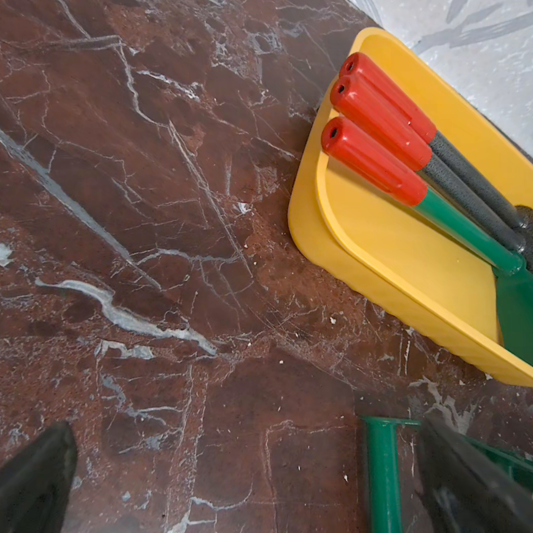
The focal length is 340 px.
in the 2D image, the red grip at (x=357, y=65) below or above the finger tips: above
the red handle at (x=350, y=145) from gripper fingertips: 196 millimetres
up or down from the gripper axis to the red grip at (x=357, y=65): up
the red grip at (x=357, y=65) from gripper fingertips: 263 millimetres
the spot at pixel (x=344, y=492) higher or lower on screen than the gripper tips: lower
